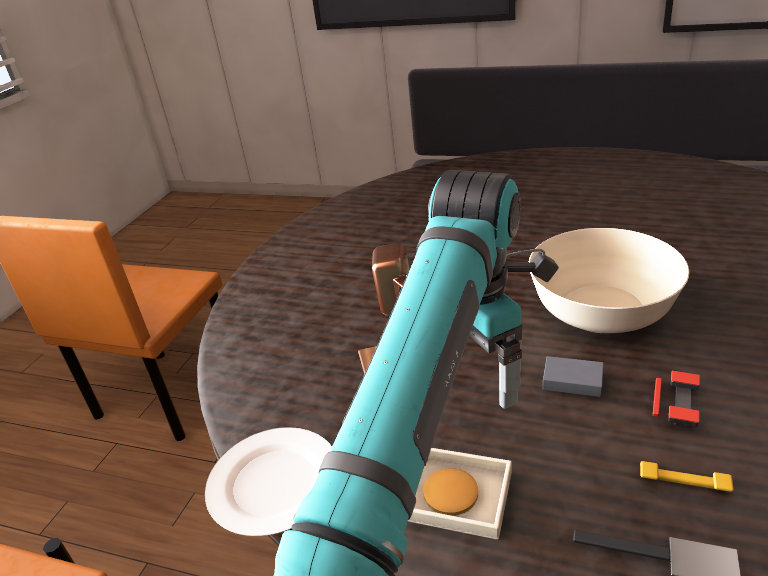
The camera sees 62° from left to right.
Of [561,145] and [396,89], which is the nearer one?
[561,145]

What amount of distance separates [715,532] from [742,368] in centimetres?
44.3

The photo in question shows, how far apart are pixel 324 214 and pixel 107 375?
4.562ft

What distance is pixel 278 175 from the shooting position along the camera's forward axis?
13.851 feet

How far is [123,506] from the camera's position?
224.6cm

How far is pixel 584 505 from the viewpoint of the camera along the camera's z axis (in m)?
1.131

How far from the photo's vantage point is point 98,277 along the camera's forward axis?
6.793ft

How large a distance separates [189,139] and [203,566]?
3026mm

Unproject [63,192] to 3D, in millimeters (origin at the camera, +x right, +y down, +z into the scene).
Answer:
(-1835, -547, 3675)

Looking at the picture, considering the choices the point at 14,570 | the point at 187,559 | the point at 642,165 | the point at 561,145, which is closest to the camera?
the point at 14,570

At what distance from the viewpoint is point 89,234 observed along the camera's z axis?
1972mm

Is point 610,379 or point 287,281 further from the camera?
point 287,281

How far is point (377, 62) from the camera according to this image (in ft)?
11.789

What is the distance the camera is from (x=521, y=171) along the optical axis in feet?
7.632

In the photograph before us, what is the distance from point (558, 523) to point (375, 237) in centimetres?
113.5

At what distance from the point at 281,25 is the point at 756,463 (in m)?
3.318

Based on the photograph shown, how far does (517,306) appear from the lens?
0.713 m

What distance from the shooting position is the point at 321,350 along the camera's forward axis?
158.2cm

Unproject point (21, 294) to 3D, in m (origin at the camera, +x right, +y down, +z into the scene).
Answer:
(-1.269, 0.023, 2.247)

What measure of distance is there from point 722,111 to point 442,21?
142.4 centimetres

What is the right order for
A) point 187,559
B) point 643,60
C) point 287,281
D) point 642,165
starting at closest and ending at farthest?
1. point 287,281
2. point 187,559
3. point 642,165
4. point 643,60

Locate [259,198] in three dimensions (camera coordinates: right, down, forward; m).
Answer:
(-0.836, -0.601, 4.308)
